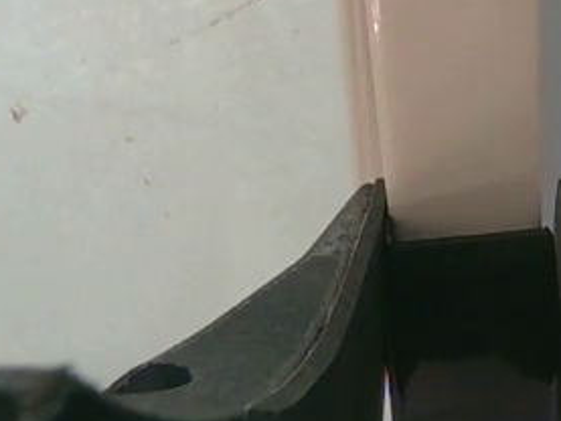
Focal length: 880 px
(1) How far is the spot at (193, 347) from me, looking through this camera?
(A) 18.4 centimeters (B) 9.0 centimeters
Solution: B
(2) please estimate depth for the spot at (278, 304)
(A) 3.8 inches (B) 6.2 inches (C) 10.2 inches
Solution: A
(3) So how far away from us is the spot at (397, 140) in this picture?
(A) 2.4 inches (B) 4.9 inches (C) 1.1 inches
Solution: B
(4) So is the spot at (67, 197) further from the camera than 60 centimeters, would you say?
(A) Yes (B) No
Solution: B
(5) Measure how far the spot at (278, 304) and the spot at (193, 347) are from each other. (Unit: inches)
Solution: 0.4 inches
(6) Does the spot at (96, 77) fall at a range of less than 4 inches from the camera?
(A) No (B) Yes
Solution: A
